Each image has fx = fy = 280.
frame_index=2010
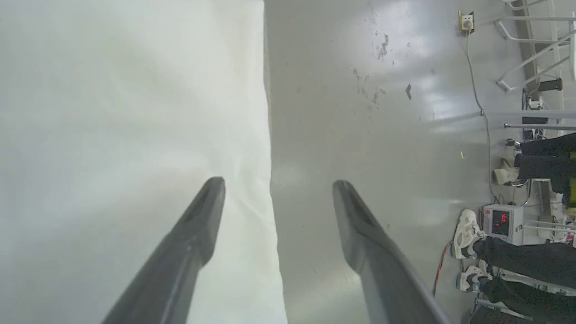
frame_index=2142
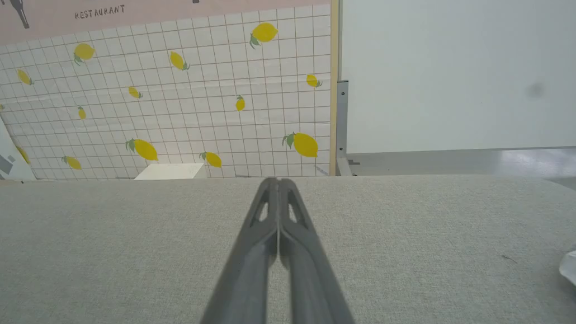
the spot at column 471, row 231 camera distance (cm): 30
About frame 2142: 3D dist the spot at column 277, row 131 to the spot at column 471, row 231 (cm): 65
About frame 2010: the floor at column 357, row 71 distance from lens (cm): 76
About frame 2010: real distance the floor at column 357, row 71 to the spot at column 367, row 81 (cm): 5
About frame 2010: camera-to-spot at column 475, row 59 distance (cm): 152
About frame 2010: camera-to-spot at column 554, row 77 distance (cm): 249
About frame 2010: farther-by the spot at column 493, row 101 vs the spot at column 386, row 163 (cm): 89
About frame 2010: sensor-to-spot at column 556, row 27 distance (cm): 219
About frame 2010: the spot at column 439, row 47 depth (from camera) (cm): 117
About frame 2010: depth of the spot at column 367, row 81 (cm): 79
